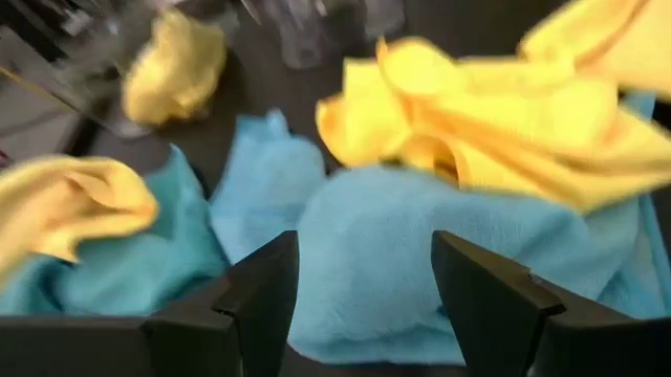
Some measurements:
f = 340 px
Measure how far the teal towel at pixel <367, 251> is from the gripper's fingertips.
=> roughly 42 millimetres
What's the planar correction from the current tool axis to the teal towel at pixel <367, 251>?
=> right: 3 millimetres, down: 21 millimetres
